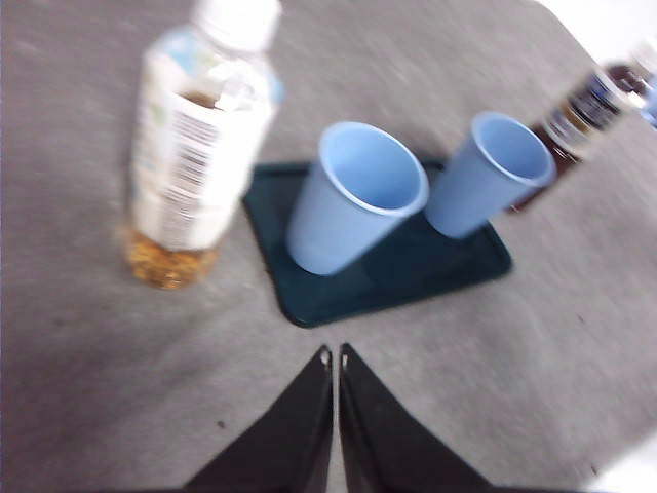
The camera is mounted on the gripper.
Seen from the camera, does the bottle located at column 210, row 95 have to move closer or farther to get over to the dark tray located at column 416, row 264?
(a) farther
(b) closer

(a) farther

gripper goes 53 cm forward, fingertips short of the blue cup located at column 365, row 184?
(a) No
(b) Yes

(a) No

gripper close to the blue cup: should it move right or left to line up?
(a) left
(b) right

(b) right

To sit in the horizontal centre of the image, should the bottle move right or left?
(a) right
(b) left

(a) right

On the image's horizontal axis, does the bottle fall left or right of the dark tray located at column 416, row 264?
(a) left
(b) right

(a) left

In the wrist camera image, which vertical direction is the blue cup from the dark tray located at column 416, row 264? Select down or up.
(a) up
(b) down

(a) up

